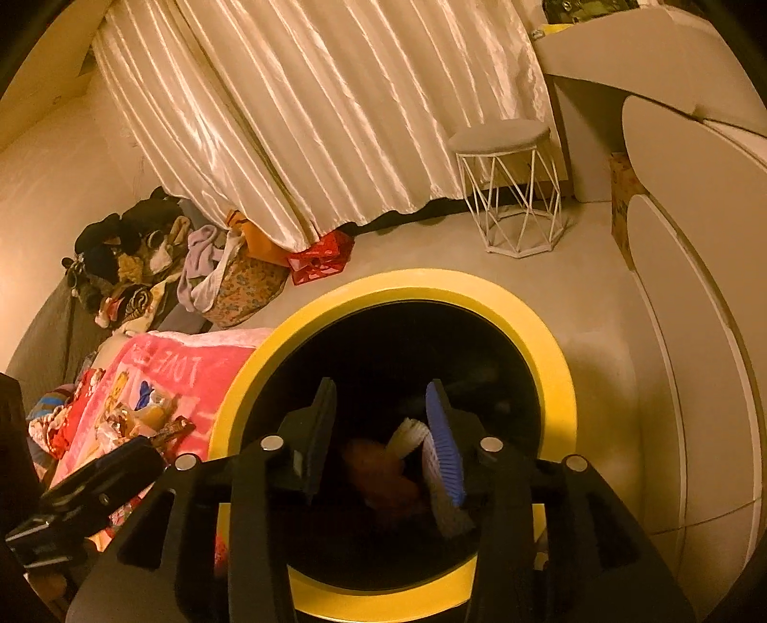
**I'm trying to figure out if the red bag at (326, 258) or the pink blanket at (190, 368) is closer to the camera. Which? Tell me briefly.**
The pink blanket sits closer.

**Can you estimate how long the red bag at (326, 258) is? Give it in mm. Tell me briefly.**
That's around 381 mm.

**how far the pink blanket at (190, 368) from the red bag at (326, 258)
Give it in mm. Tell me briefly.**
Approximately 1166 mm.

